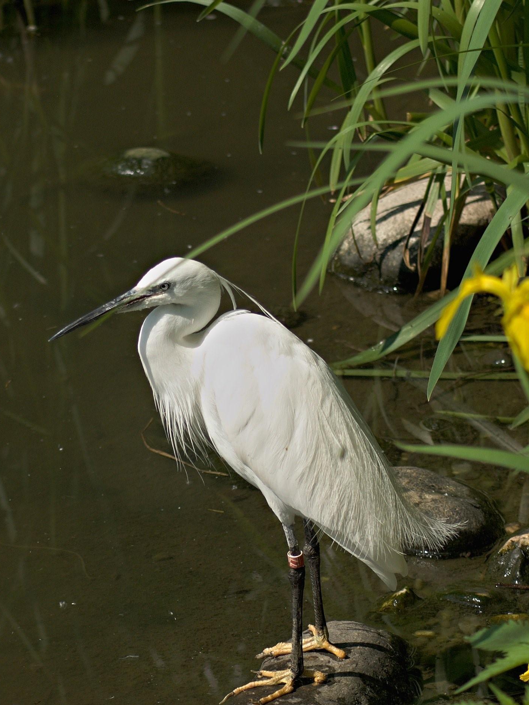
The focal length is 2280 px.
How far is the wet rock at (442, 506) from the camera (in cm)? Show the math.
Endpoints: (394, 467), (503, 533)
Actual span ≈ 39.7 cm
Span in the image = √((503 - 394)² + (533 - 467)²) = 127 px
Depth = focal length × actual span / span in the image = 2280 × 39.7 / 127 = 712.7 cm
